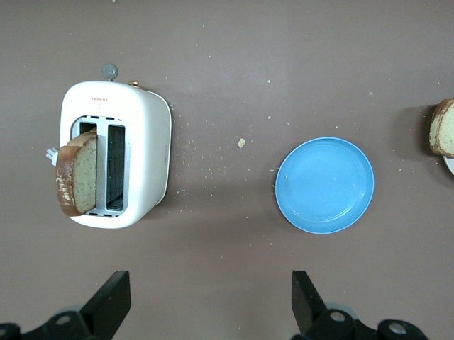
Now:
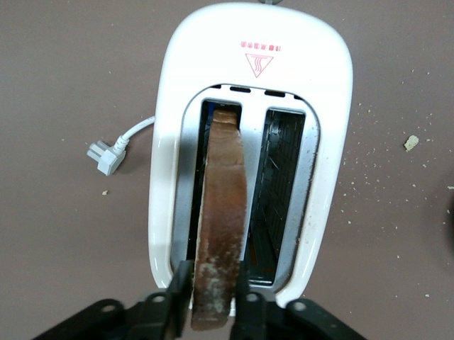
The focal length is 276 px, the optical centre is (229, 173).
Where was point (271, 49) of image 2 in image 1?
[103, 100]
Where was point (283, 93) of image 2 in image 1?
[113, 118]
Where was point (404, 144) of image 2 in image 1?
[237, 144]
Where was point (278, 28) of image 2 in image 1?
[107, 91]
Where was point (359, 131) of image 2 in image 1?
[209, 137]
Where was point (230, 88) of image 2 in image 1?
[90, 116]
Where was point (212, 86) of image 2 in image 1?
[82, 116]
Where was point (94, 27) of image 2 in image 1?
[49, 82]
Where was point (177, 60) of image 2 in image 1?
[66, 106]
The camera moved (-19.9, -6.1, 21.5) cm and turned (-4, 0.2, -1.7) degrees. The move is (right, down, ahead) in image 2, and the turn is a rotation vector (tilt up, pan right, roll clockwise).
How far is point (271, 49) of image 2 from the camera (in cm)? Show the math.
Match in image 1: (103, 100)
Lens distortion: small
Corrected for the turn = (103, 100) rotated by (4, -0.2, 1.7) degrees = (102, 75)
Disparity in x = 102 - 271 = -169 px
Pixels from centre = 102 - 229 = -127 px
Depth = (focal length * move right - pixels from centre * move ahead) / disparity = (276 * (-19.9) - (-127) * 21.5) / (-169) = (-5492.4 - (-2730.5)) / (-169) = -2761.9 / (-169) = 16.3 cm
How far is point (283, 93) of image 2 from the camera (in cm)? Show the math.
Match in image 1: (113, 118)
Lens distortion: small
Corrected for the turn = (113, 118) rotated by (4, -0.2, 1.7) degrees = (112, 94)
Disparity in x = 112 - 283 = -171 px
Pixels from centre = 112 - 229 = -117 px
Depth = (focal length * move right - pixels from centre * move ahead) / disparity = (276 * (-19.9) - (-117) * 21.5) / (-171) = (-5492.4 - (-2515.5)) / (-171) = -2976.9 / (-171) = 17.4 cm
